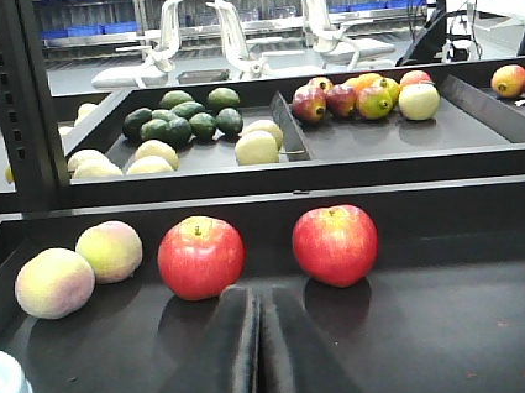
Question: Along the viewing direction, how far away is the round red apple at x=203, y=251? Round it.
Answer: 67 cm.

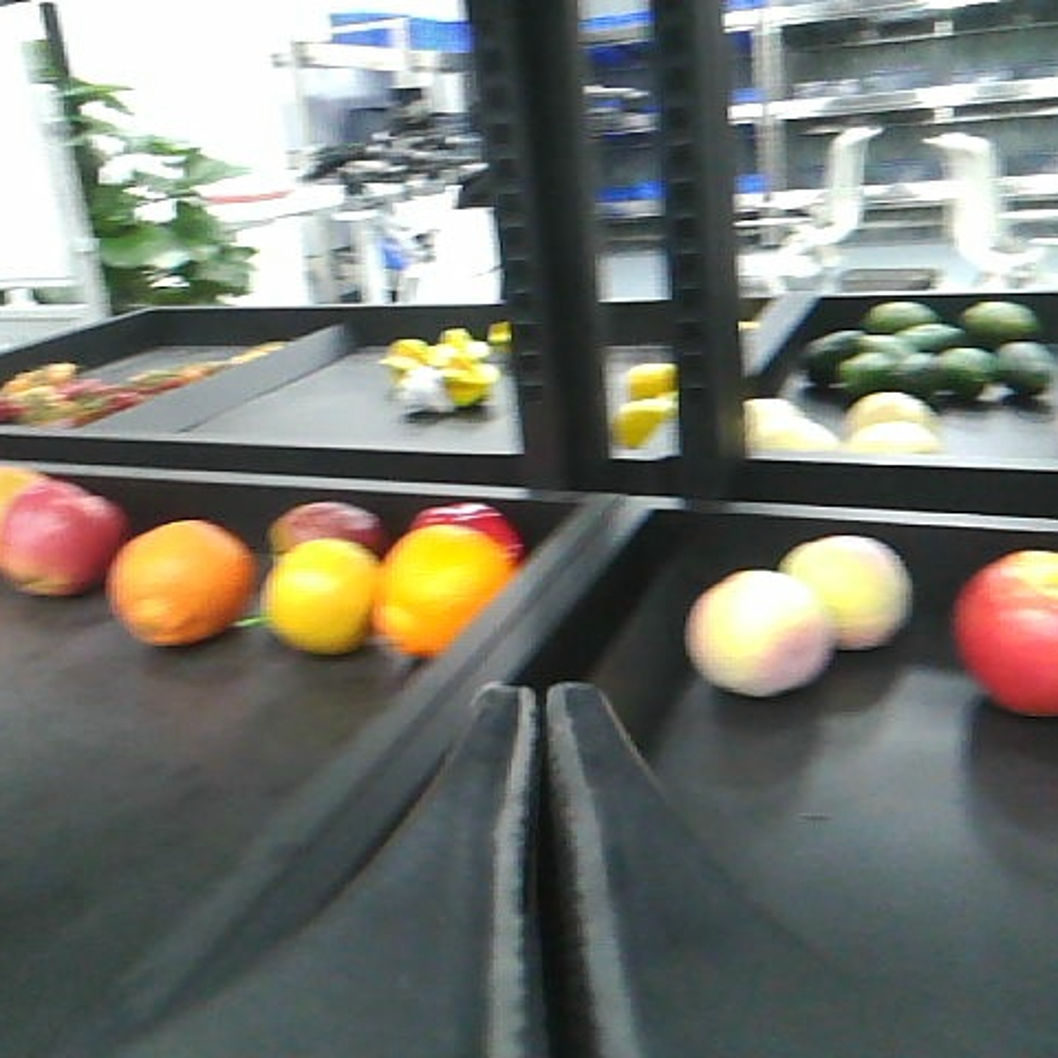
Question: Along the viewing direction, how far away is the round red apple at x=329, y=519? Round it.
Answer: 87 cm.

